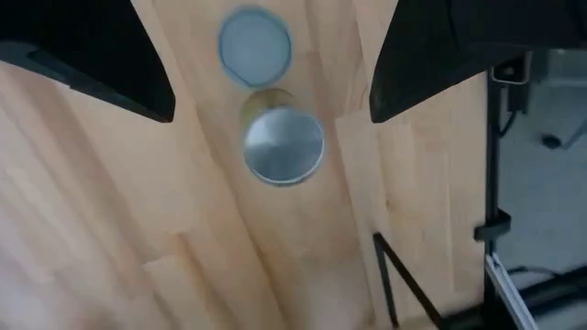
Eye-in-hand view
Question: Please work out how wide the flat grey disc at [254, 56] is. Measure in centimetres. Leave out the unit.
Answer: 6

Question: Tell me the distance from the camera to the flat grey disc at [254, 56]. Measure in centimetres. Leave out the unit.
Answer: 25

